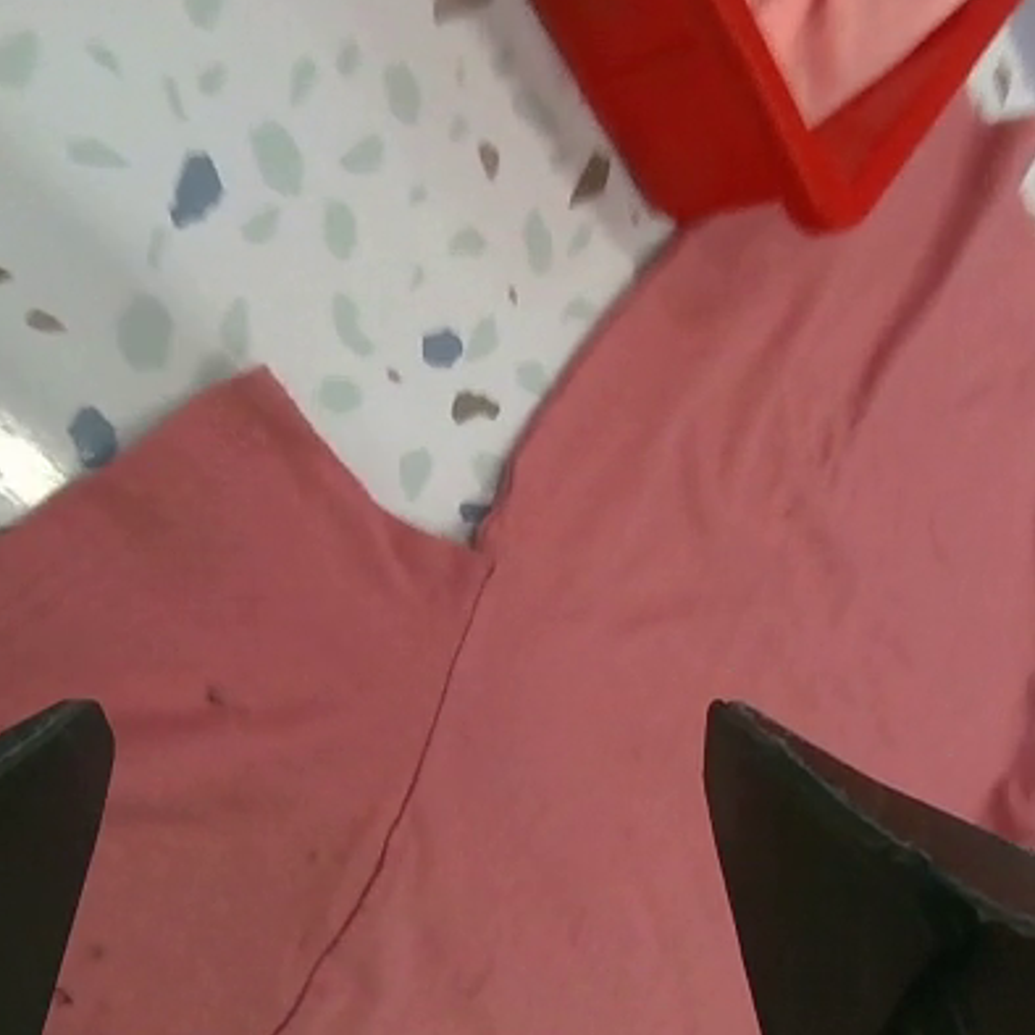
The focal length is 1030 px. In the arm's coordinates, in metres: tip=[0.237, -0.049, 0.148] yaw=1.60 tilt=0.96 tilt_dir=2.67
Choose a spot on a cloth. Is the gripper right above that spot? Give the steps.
Cloth: pixel (403, 928)
Going straight down, the gripper lands at: (108, 627)
Gap right in the image: about 0.092 m
Gap up in the image: about -0.103 m
Image right, in the arm's axes = (cos(yaw), sin(yaw)) = (cos(1.60), sin(1.60)) = (-0.029, 1.000)
Image up, in the arm's axes = (-sin(yaw), cos(yaw)) = (-1.000, -0.029)
Move = gap right * image right + gap up * image up = 0.092 * (-0.029, 1.000) + (-0.103) * (-1.000, -0.029) = (0.100, 0.095) m
New position = tip + move = (0.237, -0.049) + (0.100, 0.095) = (0.337, 0.046) m
Distance to move = sqrt(0.100^2 + 0.095^2) = 0.138 m
Lined up (within 0.02 m)? 0.138 >= 0.02, so no
